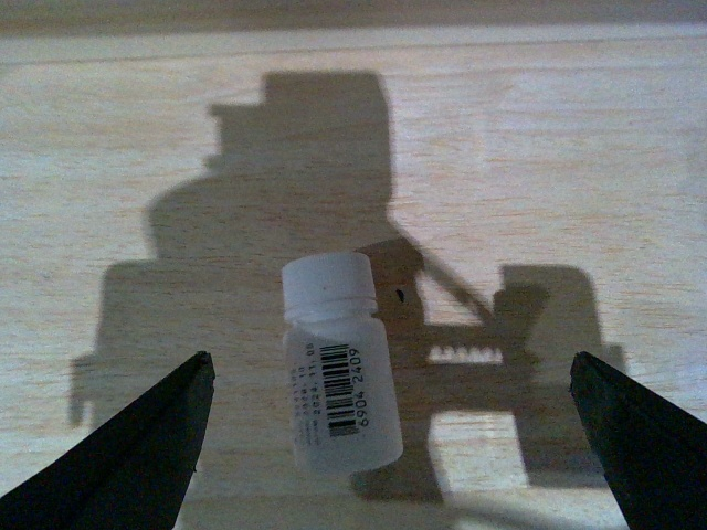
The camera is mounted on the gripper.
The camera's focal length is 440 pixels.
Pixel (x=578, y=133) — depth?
16.0 centimeters
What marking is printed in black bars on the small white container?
A barcode
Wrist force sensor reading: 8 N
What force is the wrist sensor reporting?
The wrist sensor is reporting a force of 8 N.
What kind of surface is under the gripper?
It is a light-coloured wooden surface with visible grain.
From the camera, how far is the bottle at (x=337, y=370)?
11.0 centimeters
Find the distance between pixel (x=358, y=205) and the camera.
15.6 centimeters
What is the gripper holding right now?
Nothing, its fingers are open
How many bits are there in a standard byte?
Eight bits
